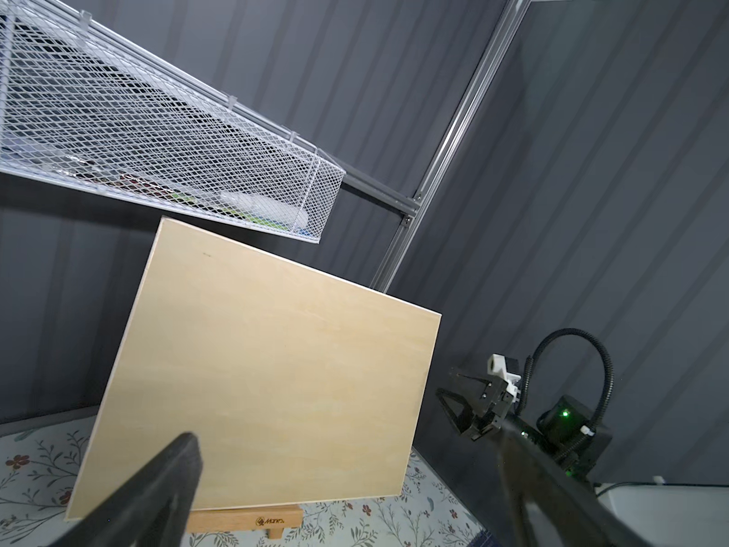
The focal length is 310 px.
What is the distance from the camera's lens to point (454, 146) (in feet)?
2.449

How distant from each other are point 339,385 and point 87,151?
0.376 meters

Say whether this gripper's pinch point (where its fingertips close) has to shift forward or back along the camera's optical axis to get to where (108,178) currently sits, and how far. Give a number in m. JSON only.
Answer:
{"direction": "forward", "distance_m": 0.156}

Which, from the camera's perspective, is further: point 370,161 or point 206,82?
point 370,161

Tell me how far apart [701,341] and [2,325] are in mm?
975

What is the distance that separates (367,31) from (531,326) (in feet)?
1.928

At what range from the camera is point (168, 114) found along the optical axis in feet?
0.917

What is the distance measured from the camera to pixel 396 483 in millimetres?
518

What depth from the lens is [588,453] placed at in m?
0.426

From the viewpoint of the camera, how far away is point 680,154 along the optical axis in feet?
1.766

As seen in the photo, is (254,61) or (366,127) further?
(366,127)

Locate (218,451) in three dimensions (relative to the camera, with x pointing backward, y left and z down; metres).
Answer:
(-0.358, 0.176, 0.200)

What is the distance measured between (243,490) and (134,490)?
38.6 centimetres

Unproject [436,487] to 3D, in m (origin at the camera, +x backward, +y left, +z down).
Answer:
(-0.642, -0.147, 0.414)

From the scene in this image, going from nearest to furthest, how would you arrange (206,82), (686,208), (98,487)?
1. (98,487)
2. (206,82)
3. (686,208)

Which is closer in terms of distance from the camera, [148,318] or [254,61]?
[148,318]

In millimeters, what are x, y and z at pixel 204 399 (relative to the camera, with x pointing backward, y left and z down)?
(-347, 187, 137)

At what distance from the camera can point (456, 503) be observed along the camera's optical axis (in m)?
0.629

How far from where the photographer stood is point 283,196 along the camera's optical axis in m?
0.389

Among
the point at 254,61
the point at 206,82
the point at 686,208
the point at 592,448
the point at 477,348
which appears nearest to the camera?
the point at 206,82

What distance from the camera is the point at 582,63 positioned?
62.4cm

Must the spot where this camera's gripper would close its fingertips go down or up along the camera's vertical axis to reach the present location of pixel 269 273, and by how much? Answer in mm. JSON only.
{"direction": "up", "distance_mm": 50}

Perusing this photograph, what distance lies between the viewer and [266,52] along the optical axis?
15.53 inches

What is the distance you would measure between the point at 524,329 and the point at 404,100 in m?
0.495

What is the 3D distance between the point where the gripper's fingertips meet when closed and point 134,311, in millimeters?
313

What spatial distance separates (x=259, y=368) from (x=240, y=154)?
0.241m

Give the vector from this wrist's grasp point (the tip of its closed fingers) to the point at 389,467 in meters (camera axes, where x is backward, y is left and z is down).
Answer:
(-0.413, -0.046, 0.249)
